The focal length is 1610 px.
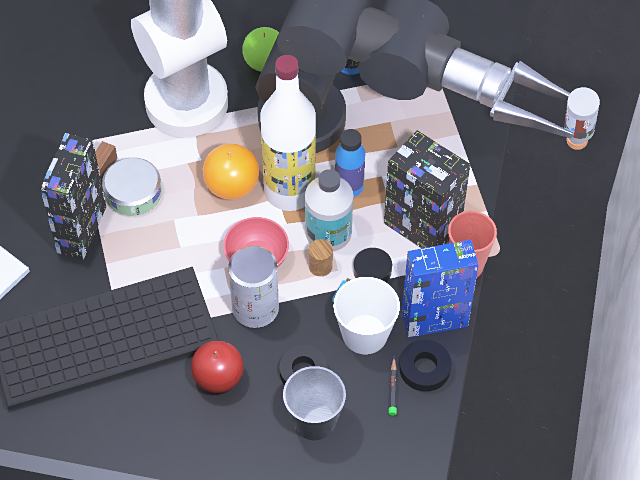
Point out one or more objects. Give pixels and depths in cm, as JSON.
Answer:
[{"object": "box", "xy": [73, 195], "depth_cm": 218.9}]

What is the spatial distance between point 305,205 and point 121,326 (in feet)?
1.010

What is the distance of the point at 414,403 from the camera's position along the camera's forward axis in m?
2.195

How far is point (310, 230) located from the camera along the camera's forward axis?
7.525 feet

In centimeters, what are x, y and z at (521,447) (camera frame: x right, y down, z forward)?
(37.7, 38.8, 301.0)

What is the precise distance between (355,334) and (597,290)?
1109mm

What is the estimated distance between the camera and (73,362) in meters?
2.210

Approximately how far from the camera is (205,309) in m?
2.254

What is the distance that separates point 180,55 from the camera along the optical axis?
7.449 ft

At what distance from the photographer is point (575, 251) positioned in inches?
127.32

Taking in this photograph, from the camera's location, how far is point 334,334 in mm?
2251

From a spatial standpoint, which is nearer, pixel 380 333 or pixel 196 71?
pixel 380 333

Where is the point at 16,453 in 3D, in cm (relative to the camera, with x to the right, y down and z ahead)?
(-35.7, 25.1, 189.5)

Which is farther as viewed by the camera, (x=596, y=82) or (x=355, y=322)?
(x=596, y=82)

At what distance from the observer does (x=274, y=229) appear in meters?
2.314

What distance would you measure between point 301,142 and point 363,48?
15.5 cm

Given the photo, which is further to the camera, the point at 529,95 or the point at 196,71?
the point at 529,95

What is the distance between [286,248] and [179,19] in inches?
13.98
